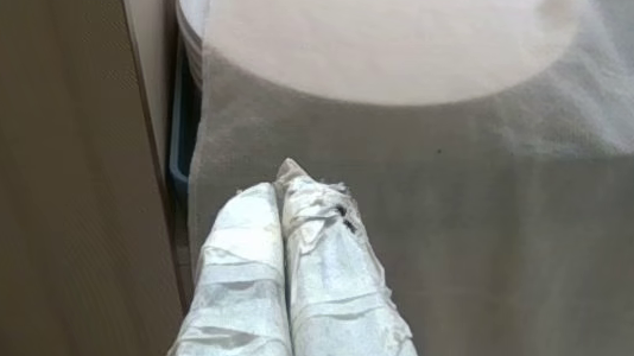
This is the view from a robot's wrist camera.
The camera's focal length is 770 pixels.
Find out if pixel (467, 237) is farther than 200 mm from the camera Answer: Yes
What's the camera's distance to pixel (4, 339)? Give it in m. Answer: Around 0.456 m.
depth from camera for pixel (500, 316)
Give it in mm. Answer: About 489 mm from the camera.
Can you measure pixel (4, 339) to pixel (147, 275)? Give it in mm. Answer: About 114 mm, straight-line.
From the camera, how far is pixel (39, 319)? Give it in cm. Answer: Maybe 44.5 cm.
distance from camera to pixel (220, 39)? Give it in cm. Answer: 43.9 cm or so.
